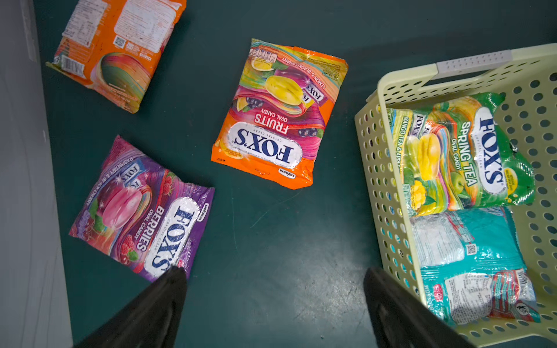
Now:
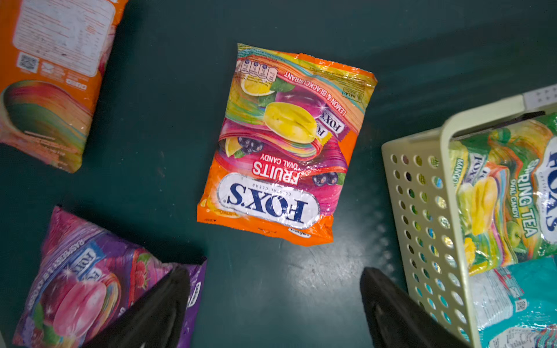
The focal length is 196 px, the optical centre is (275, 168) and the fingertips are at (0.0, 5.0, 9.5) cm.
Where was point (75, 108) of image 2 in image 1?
[142, 72]
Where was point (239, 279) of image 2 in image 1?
[238, 210]
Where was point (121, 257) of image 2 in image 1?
[156, 173]
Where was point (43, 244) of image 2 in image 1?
[105, 160]
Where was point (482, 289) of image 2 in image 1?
[437, 234]
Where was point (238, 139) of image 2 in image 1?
[246, 98]
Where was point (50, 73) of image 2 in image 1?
[131, 49]
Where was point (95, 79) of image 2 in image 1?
[156, 55]
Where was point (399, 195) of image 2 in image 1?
[365, 149]
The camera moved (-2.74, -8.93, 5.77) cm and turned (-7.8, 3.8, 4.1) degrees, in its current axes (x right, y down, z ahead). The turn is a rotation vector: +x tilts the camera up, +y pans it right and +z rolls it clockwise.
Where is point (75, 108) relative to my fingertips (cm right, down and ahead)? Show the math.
In image 1: (142, 72)
Lens distortion: small, but non-square pixels can throw off triangulation
Depth ≈ 16.6 cm
Right of the camera ≈ -17.0 cm
Down from the camera ≈ -4.7 cm
Offset = (right, down, depth) − fingertips = (-17.0, -4.7, 16.6) − (0.0, 5.0, 9.5) = (-17.0, -9.7, 7.1) cm
Between the fingers? no
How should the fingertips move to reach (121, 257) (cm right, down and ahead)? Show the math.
In image 1: (156, 173)
Lens distortion: small
With the camera's turn undone = (156, 173) rotated by (7.8, -3.8, -4.1) degrees = (137, 155)
Parallax in y = 155 − 257 = -102 px
Pixels from centre = 155 − 168 = -13 px
Depth = (focal length × move down − pixels from centre × move ahead) / parallax = (196 × (-8.93) − (-13) × 5.77) / (-102) = (-1750.28 − (-75.01)) / (-102) = -1675.27 / (-102) = 16.4 cm
Right of the camera ≈ -12.9 cm
Down from the camera ≈ 7.1 cm
Offset = (right, down, depth) − fingertips = (-12.9, 7.1, 16.4) − (0.0, 5.0, 9.5) = (-12.9, 2.1, 6.9) cm
Between the fingers? no
